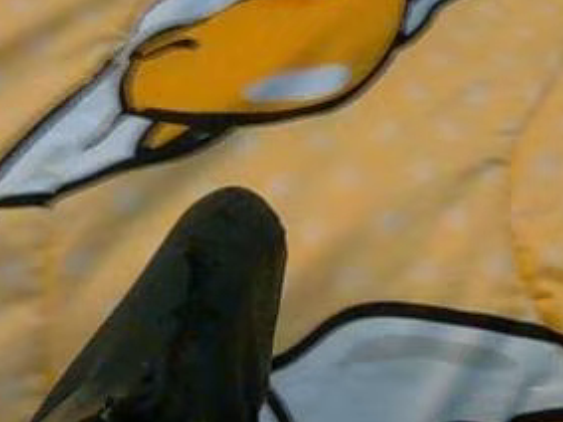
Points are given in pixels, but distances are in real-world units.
Input: distance between the spot at (311, 208) and the spot at (412, 194)? Say it as you would aloud.
Output: Four centimetres
Input: How far is the spot at (215, 311) from me, looking through this camera? Say it as you would aloud.
Output: Eight centimetres
Input: please estimate depth for the spot at (311, 208)
Say it as you would aloud.
Output: Thirty-three centimetres
Input: the depth at the spot at (400, 76)? Say it as you would aloud.
Output: Thirty-seven centimetres
Input: I need to know: is the spot at (412, 194) over 50 centimetres from the camera? True or false?
Output: False
Input: Compare the depth of the spot at (14, 291) and the spot at (231, 46); which is closer to the camera?
Output: The spot at (14, 291)
Input: please estimate depth for the spot at (373, 86)
Say it as you would aloud.
Output: Thirty-seven centimetres
